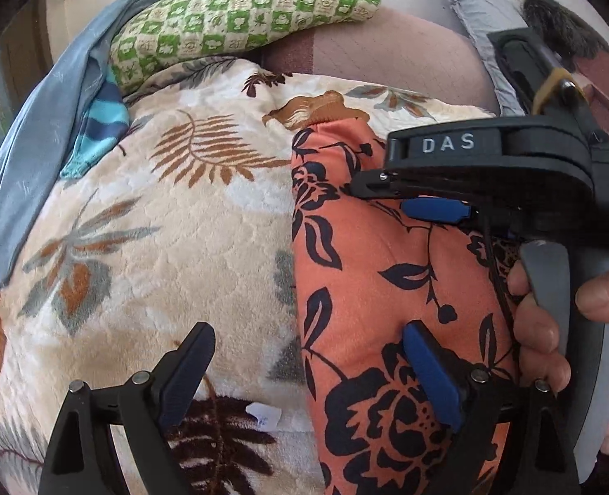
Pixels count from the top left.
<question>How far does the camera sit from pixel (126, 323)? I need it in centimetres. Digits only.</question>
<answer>12.7</answer>
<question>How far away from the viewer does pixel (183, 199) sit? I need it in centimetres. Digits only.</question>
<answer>19.9</answer>
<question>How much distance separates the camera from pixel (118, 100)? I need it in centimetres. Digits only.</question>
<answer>26.3</answer>
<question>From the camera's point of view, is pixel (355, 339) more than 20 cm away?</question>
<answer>no</answer>
